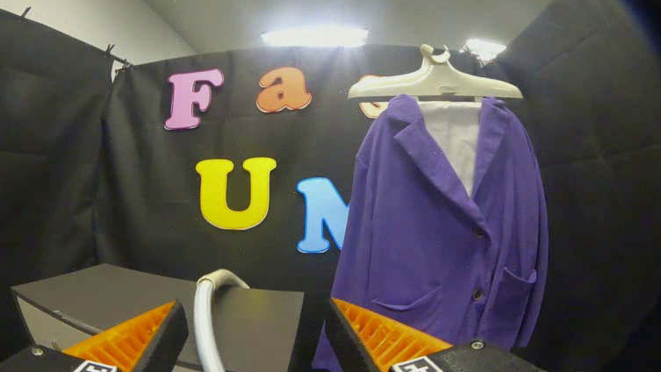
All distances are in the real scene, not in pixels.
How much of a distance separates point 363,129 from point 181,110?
0.756 meters

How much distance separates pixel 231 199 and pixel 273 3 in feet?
8.050

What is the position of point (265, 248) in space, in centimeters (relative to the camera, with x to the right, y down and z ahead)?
(-23.3, 26.9, 102.7)

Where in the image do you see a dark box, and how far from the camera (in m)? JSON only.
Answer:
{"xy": [140, 292], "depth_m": 0.436}

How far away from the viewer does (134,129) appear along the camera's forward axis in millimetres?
935

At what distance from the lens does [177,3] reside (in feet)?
5.994

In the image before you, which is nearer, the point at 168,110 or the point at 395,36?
the point at 168,110

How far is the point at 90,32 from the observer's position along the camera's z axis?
0.971 m

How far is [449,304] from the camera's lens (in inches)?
16.75

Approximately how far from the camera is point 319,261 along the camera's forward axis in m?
1.023

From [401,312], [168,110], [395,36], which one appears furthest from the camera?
[395,36]

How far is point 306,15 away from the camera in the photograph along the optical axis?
259.5 centimetres

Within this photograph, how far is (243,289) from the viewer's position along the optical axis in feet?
1.775

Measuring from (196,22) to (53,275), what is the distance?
2889 millimetres

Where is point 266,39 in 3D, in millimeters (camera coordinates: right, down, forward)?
(-656, -2033, 2986)

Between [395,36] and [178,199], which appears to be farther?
[395,36]

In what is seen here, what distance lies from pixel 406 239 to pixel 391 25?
133.16 inches

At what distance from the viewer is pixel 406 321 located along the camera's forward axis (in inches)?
16.62

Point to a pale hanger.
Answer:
[434, 85]
